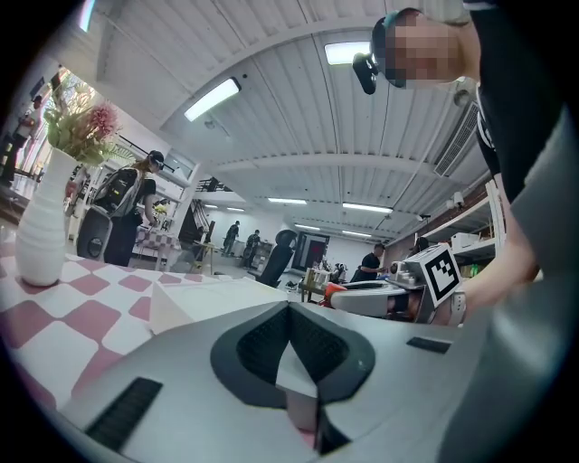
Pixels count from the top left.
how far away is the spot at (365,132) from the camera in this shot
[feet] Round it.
around 5 feet
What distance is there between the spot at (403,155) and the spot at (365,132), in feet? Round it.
around 3 feet
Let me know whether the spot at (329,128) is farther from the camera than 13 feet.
no
